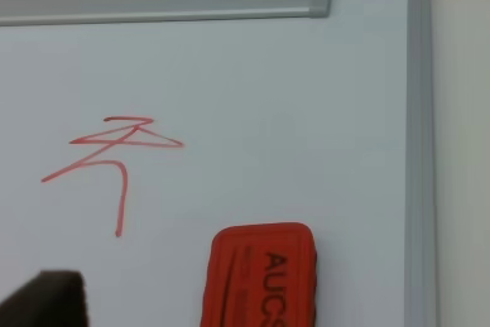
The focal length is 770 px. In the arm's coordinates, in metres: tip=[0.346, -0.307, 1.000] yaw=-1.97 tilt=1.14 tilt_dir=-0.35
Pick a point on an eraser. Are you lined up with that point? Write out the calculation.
Eraser: pixel (254, 320)
Going straight down, the gripper lands: below the image
Gap right in the image ≈ -0.059 m
Gap up in the image ≈ 0.124 m
Image right, in the arm's axes = (cos(yaw), sin(yaw)) = (cos(-1.97), sin(-1.97)) = (-0.389, -0.921)
Image up, in the arm's axes = (-sin(yaw), cos(yaw)) = (0.921, -0.389)
Move = gap right × image right + gap up × image up = -0.059 × (-0.389, -0.921) + 0.124 × (0.921, -0.389) = (0.137, 0.006) m
New position = tip + move = (0.346, -0.307) + (0.137, 0.006) = (0.483, -0.301) m
Distance to move = √(0.137² + 0.006²) = 0.137 m
Lined up (within 0.02 m)? 0.137 ≥ 0.02, so no
